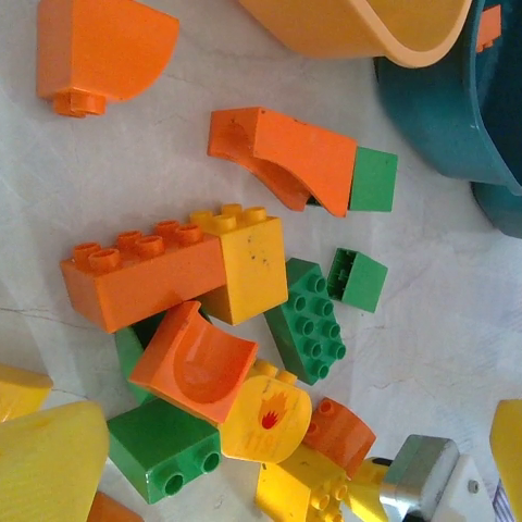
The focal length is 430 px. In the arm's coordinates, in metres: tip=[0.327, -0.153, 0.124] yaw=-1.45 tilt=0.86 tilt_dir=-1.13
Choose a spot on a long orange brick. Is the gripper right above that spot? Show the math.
Long orange brick: pixel (123, 283)
Where the gripper would land: (92, 316)
Gap right in the image ~ -0.002 m
Gap up in the image ~ 0.018 m
Image right, in the arm's axes = (cos(yaw), sin(yaw)) = (cos(-1.45), sin(-1.45)) = (0.121, -0.993)
Image up, in the arm's axes = (-sin(yaw), cos(yaw)) = (0.993, 0.121)
Move = gap right * image right + gap up * image up = -0.002 * (0.121, -0.993) + 0.018 * (0.993, 0.121) = (0.018, 0.004) m
Target = tip + move = (0.327, -0.153) + (0.018, 0.004) = (0.345, -0.149) m
Length of the move = sqrt(0.018**2 + 0.004**2) = 0.018 m
Lined up (within 0.02 m)? 0.018 < 0.02, so yes
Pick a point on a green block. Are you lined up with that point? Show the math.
Green block: pixel (305, 328)
Where the gripper would land: (92, 316)
Gap right in the image ~ 0.097 m
Gap up in the image ~ -0.028 m
Image right, in the arm's axes = (cos(yaw), sin(yaw)) = (cos(-1.45), sin(-1.45)) = (0.121, -0.993)
Image up, in the arm's axes = (-sin(yaw), cos(yaw)) = (0.993, 0.121)
Move = gap right * image right + gap up * image up = 0.097 * (0.121, -0.993) + (-0.028) * (0.993, 0.121) = (-0.016, -0.100) m
Target = tip + move = (0.327, -0.153) + (-0.016, -0.100) = (0.311, -0.253) m
Length of the move = sqrt((-0.016)**2 + (-0.100)**2) = 0.101 m
Lined up (within 0.02 m)? 0.101 >= 0.02, so no
